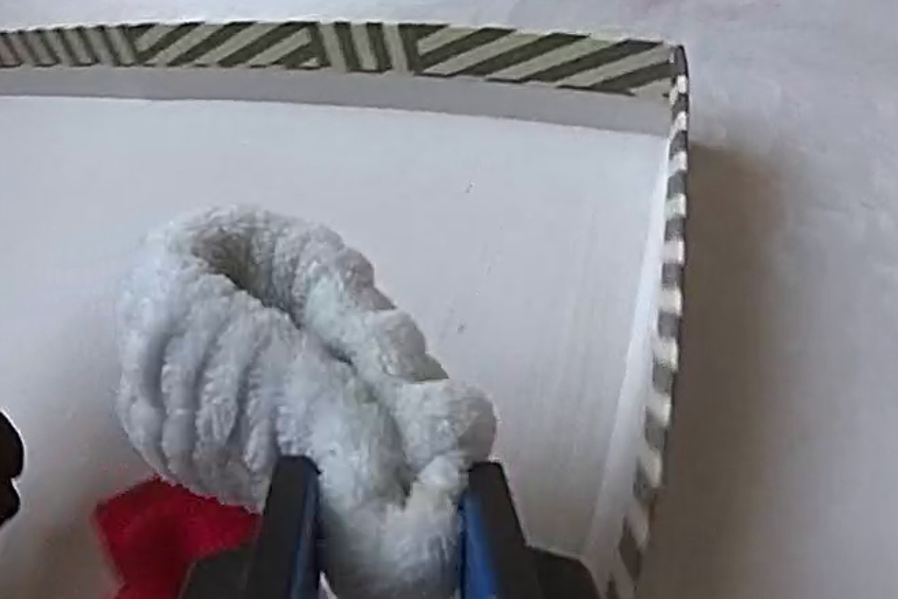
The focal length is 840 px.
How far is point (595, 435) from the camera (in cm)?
19.3
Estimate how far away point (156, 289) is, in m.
0.136
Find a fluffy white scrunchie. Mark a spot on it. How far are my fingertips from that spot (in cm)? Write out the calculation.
Where the fingertips would meet: at (386, 497), depth ≈ 12.9 cm
Fluffy white scrunchie: at (259, 337), depth ≈ 13.2 cm
Forward = object depth - fingertip depth = 13.2 - 12.9 = 0.3 cm
Right of the fingertips ≈ -2.0 cm
Down from the fingertips ≈ -2.5 cm
Distance = sqrt(forward^2 + right^2 + down^2) = sqrt(0.3^2 + (-2.0)^2 + (-2.5)^2) = 3.2 cm
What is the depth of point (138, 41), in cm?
27.1
